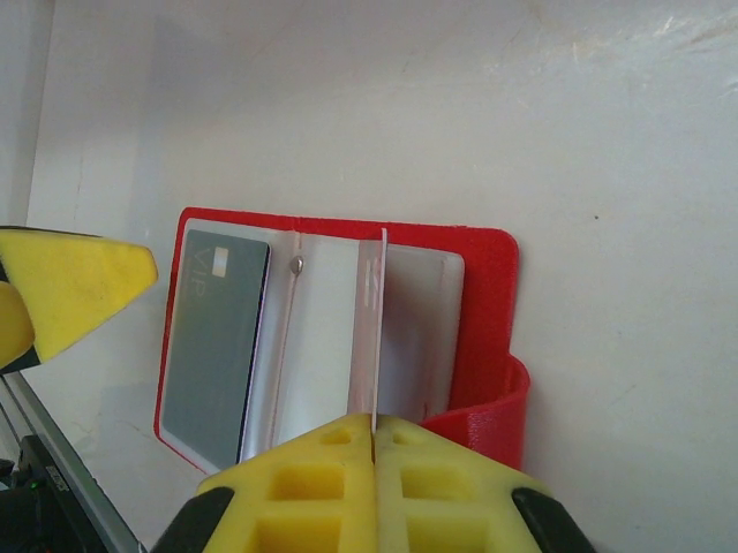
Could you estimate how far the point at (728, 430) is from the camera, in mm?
79 mm
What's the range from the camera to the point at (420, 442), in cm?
7.9 cm
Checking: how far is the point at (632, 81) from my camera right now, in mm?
94 mm
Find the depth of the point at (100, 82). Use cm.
36.3 cm
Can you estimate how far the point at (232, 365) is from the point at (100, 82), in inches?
12.7 in
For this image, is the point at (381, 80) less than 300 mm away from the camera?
Yes
